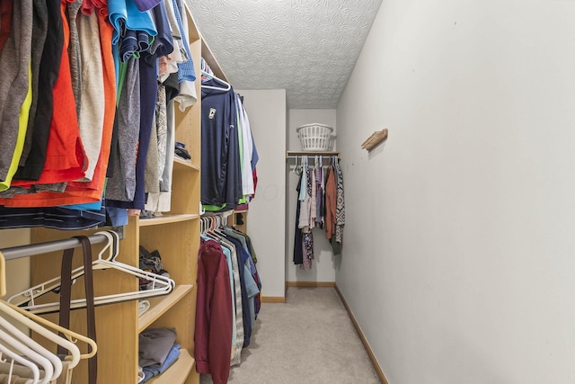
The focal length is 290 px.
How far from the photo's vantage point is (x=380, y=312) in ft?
6.35

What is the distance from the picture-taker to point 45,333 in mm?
588

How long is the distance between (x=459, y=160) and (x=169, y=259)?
1551 mm

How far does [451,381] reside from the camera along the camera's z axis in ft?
3.46

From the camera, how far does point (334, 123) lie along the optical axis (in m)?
4.11

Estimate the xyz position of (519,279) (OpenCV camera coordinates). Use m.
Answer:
(0.59, 0.22, 0.75)

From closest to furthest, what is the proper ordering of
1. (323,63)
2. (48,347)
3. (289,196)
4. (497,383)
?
(497,383) < (48,347) < (323,63) < (289,196)

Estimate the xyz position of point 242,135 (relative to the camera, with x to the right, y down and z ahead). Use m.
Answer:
(-0.32, -0.40, 2.11)

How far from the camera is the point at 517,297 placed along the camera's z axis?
75 centimetres

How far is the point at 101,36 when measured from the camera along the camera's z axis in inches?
28.9

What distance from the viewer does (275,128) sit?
3.41 meters

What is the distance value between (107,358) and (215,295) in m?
0.65

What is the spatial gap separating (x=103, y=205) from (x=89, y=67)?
35 centimetres

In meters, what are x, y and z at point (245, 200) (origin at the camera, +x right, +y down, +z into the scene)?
(-0.32, 0.07, 2.25)

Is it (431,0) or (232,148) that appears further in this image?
(232,148)

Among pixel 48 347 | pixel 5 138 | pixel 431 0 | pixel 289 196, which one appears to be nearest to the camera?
pixel 5 138

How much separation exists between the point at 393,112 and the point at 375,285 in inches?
46.1

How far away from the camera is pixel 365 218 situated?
7.90ft

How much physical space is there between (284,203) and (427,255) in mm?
2252

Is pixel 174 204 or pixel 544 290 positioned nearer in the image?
pixel 544 290

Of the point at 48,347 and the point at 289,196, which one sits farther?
the point at 289,196

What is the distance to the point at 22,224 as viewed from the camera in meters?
0.78

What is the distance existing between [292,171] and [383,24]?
231 centimetres
